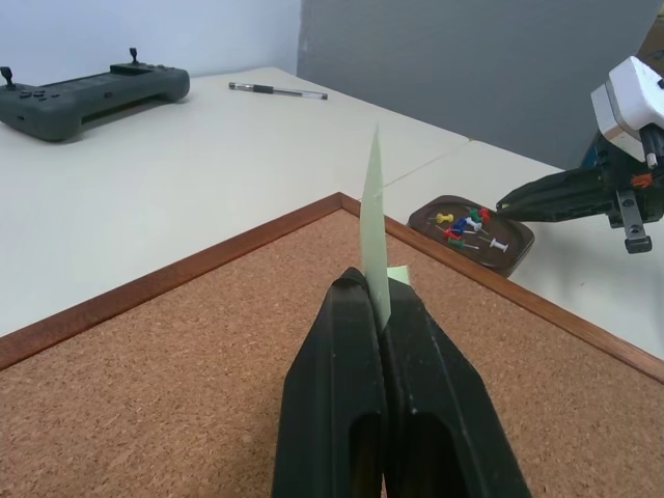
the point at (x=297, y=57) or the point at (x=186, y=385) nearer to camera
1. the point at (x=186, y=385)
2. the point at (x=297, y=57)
1
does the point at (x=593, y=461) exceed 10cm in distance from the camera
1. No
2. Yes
2
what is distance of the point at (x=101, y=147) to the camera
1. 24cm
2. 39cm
2
